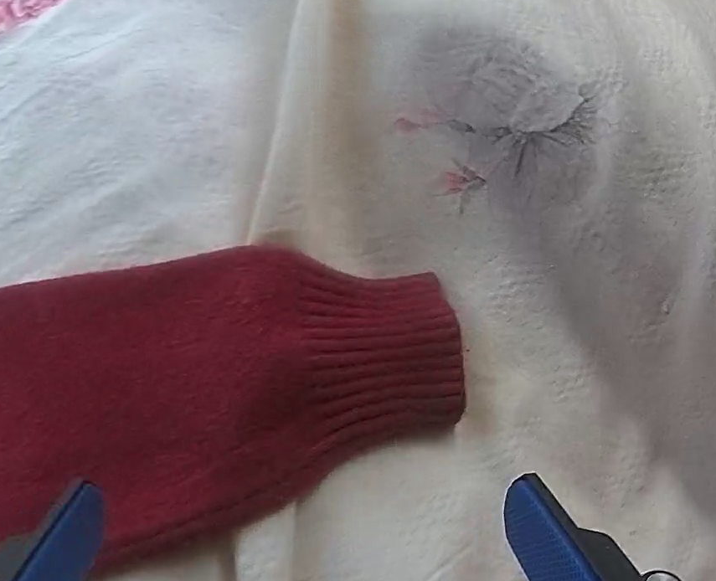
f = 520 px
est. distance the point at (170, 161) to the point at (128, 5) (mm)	171
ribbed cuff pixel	(380, 343)
